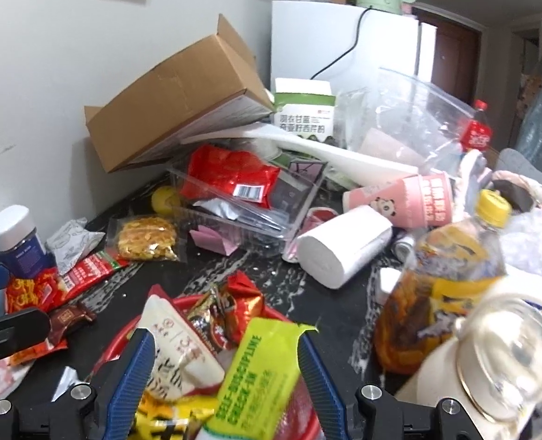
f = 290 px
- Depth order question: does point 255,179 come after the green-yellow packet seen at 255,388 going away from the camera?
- Yep.
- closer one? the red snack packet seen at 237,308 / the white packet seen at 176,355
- The white packet.
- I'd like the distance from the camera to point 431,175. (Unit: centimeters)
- Approx. 40.0 centimeters.
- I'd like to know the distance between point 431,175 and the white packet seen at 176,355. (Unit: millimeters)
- Approx. 424 millimeters.
